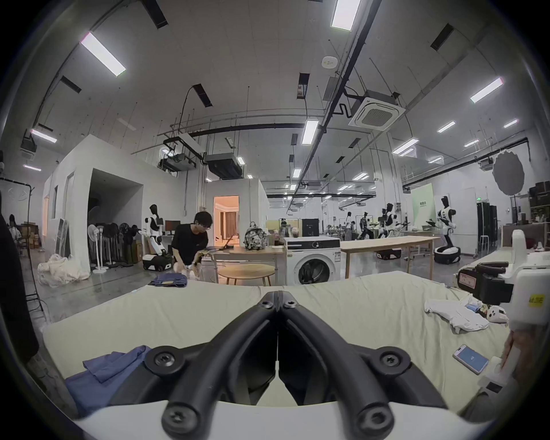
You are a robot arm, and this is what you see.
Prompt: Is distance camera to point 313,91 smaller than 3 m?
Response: No

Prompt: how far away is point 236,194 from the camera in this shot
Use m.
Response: 6.780 m

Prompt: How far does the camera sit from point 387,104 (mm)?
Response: 2170 mm

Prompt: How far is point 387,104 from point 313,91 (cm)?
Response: 296.4 cm

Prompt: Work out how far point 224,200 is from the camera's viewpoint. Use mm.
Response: 7015 mm

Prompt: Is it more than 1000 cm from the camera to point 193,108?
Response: No

